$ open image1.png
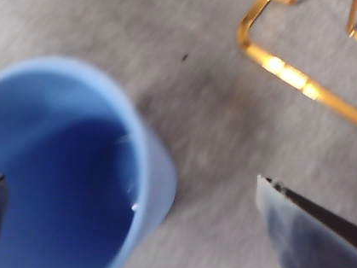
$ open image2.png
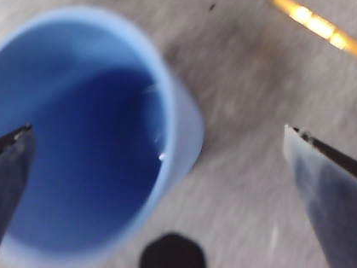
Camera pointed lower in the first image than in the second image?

No

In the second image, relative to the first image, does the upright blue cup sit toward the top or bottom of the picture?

Top

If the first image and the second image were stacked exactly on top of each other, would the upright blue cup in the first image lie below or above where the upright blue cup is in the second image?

Below

